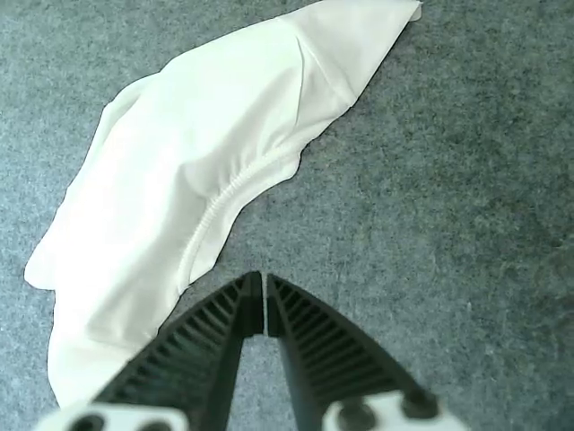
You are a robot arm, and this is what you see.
Query: Is the point at [190, 31] more in the foreground than the point at [565, 78]?
A) Yes B) No
Result: B
Query: Is the point at [539, 20] more in the foreground than the point at [37, 398]?
A) No B) Yes
Result: B
Query: please estimate depth for the point at [64, 295]
A) 27.5 cm B) 41.6 cm
Result: A
Query: Estimate, in the real 3D scene, the distance from the point at [565, 78] to the point at [64, 295].
A) 37.2 cm B) 17.2 cm C) 173.5 cm D) 80.3 cm
Result: A
Query: Guess how far the point at [153, 159] is from the lens.
A) 17.9 cm B) 26.8 cm
Result: B
Query: From the camera, how far is the point at [513, 261]?
A) 27.3 cm B) 49.6 cm C) 90.3 cm
Result: A
Query: The point at [37, 398] from the point at [539, 20], distance?
A) 48.2 cm B) 77.2 cm
Result: A
Query: The point at [513, 261] and the point at [153, 159]: distance?
A) 25.0 cm B) 17.4 cm
Result: A
